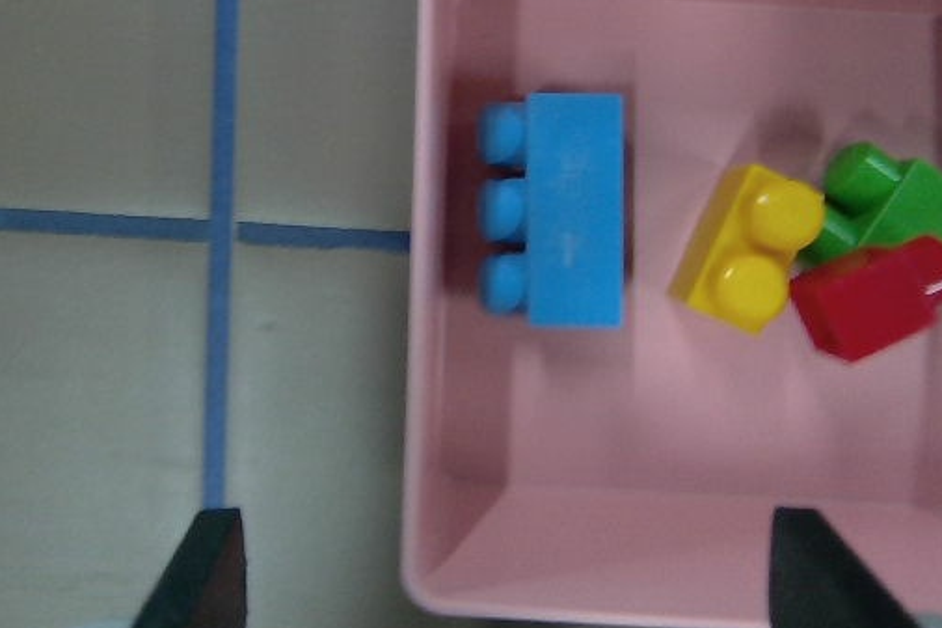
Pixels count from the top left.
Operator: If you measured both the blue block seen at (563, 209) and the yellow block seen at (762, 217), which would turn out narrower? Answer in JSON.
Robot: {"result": "yellow block"}
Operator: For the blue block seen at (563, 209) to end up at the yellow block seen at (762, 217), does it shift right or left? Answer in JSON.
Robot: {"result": "right"}
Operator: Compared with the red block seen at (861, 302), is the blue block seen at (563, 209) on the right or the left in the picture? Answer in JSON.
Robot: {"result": "left"}
